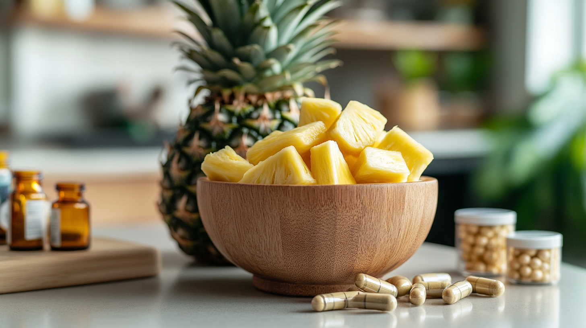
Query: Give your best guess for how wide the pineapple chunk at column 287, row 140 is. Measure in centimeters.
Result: approx. 2.3 cm
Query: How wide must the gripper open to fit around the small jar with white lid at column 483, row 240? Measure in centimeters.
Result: approx. 4.6 cm
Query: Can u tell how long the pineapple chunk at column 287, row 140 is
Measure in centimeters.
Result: approx. 4.9 cm
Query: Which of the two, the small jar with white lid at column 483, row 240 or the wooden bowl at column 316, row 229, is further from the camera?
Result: the small jar with white lid
